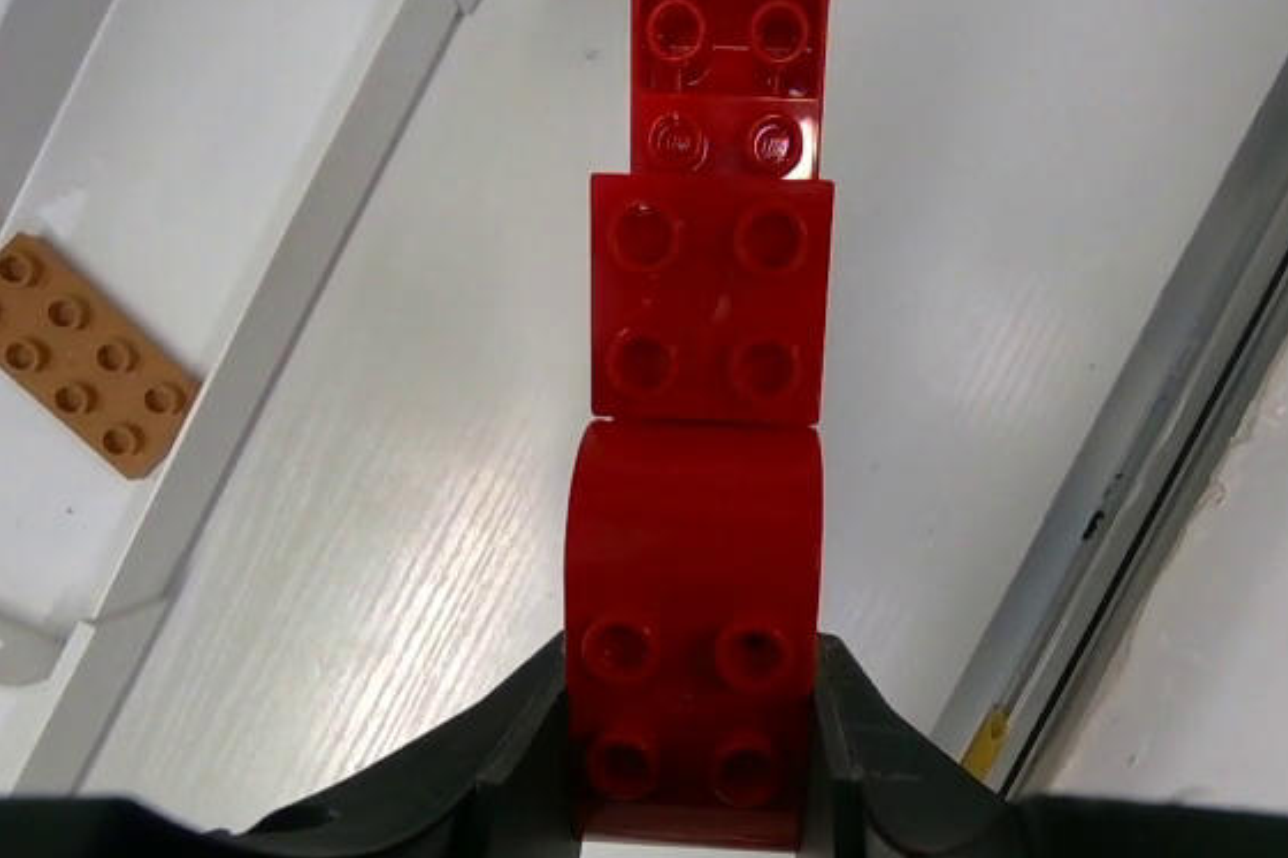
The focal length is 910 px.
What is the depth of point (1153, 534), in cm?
32.2
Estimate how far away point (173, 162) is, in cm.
25.0
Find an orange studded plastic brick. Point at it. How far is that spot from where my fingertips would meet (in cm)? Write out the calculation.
Where the fingertips would meet: pixel (678, 657), depth: about 14.9 cm
Orange studded plastic brick: pixel (54, 334), depth: about 24.4 cm
Ahead = object depth - fingertip depth = 24.4 - 14.9 = 9.5 cm
Right of the fingertips: about -17.4 cm
Down from the fingertips: about -7.7 cm
Distance = sqrt(ahead^2 + right^2 + down^2) = sqrt(9.5^2 + (-17.4)^2 + (-7.7)^2) = 21.3 cm
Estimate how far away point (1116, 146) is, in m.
0.29
